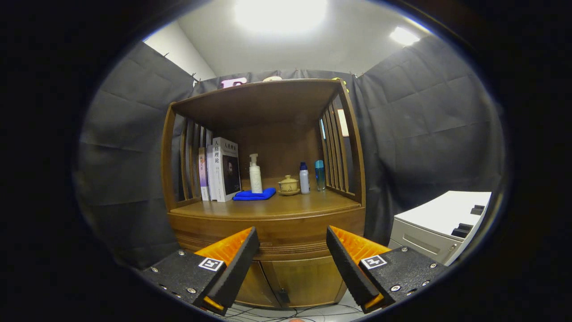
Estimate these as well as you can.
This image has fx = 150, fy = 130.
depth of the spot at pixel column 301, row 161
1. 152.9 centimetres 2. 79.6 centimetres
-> 2.
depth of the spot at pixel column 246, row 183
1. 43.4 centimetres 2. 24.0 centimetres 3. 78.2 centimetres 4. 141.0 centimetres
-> 3.
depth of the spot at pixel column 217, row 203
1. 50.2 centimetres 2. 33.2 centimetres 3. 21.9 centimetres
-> 1.
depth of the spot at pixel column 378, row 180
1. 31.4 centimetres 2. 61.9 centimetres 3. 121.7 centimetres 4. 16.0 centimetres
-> 3.
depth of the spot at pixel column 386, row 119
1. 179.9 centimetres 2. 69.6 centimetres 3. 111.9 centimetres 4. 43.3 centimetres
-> 3.
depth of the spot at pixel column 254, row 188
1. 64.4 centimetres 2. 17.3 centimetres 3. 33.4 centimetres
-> 1.
